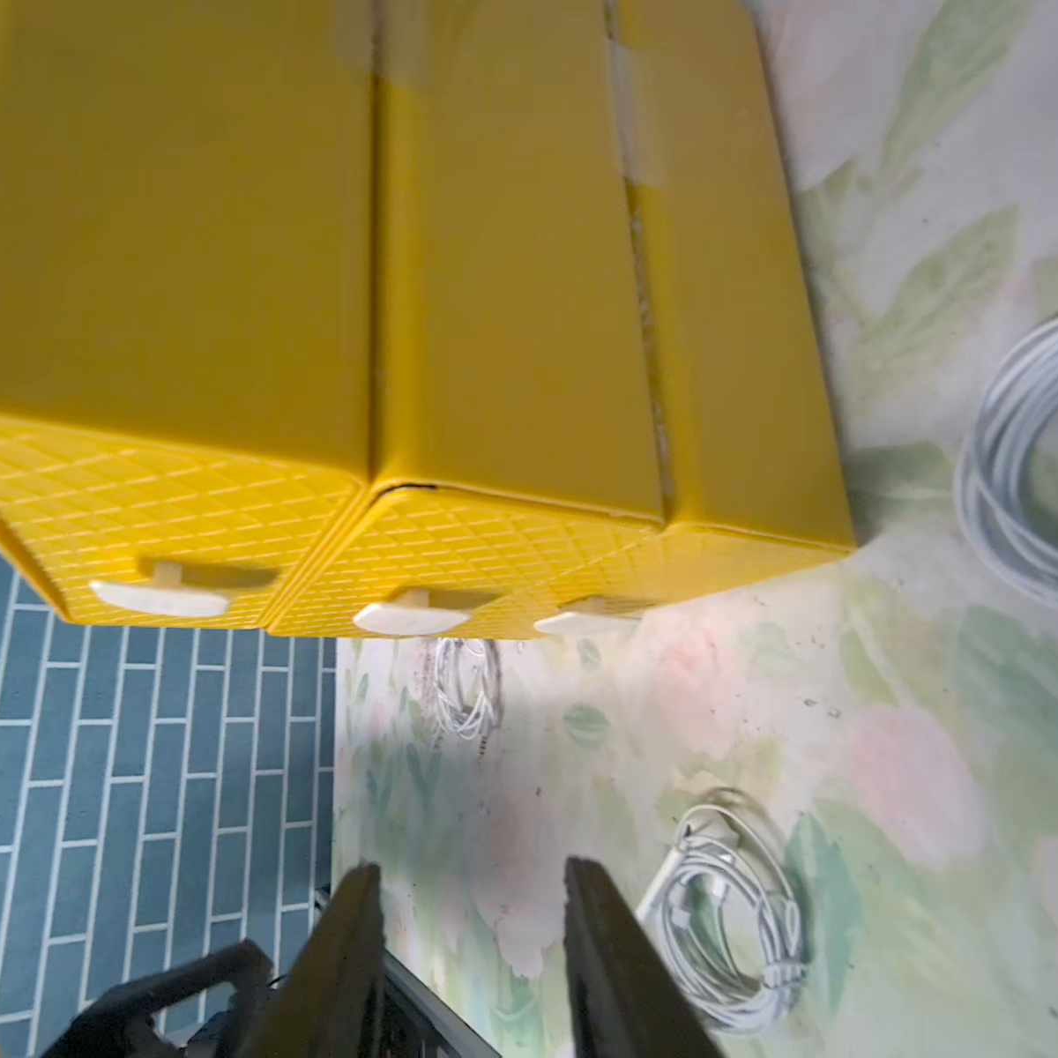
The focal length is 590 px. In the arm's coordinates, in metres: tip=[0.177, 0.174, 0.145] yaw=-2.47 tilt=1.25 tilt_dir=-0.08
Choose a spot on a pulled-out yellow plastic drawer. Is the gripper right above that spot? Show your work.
Pulled-out yellow plastic drawer: at (128, 383)
Where the gripper would land: (961, 826)
Gap right in the image ≈ -0.011 m
Gap up in the image ≈ 0.076 m
Image right, in the arm's axes = (cos(yaw), sin(yaw)) = (cos(-2.47), sin(-2.47)) = (-0.783, -0.622)
Image up, in the arm's axes = (-sin(yaw), cos(yaw)) = (0.622, -0.783)
Move = gap right · image right + gap up · image up = -0.011 · (-0.783, -0.622) + 0.076 · (0.622, -0.783) = (0.056, -0.053) m
Target = tip + move = (0.177, 0.174) + (0.056, -0.053) = (0.233, 0.121) m
Distance to move = √(0.056² + (-0.053)²) = 0.077 m
Lined up (within 0.02 m)? 0.077 ≥ 0.02, so no
